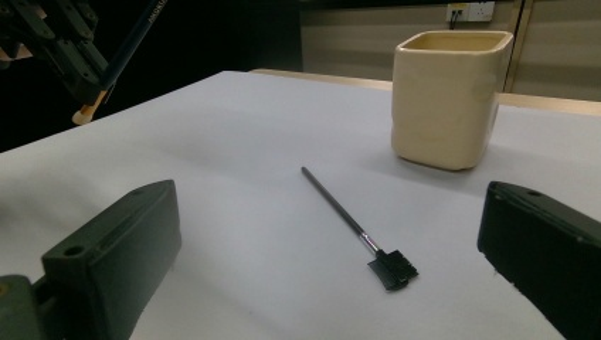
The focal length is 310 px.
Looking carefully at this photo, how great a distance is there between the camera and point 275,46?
133.6cm

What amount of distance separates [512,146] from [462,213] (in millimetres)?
126

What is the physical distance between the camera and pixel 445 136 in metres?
0.267

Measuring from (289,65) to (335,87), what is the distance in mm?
974

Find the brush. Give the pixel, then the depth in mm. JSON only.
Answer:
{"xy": [347, 216], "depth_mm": 251}

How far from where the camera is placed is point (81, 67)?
20.4cm

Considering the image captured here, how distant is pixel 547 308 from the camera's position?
0.069 meters

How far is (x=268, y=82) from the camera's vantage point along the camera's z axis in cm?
60.1

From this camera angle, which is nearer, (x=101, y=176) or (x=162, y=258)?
(x=162, y=258)

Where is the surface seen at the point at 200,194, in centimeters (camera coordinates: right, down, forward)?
(-9.9, 2.5, 30.8)

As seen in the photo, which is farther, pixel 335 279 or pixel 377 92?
pixel 377 92

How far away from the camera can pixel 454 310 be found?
6.98 inches

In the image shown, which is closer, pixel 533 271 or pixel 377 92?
pixel 533 271

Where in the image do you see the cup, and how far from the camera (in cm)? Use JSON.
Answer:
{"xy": [447, 99], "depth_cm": 25.0}

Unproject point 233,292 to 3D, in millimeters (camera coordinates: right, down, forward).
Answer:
(-45, 83, 207)

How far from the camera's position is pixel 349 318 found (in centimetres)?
18.2

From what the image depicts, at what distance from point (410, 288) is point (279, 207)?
0.128 m

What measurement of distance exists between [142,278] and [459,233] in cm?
22.1

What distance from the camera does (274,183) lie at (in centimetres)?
31.0
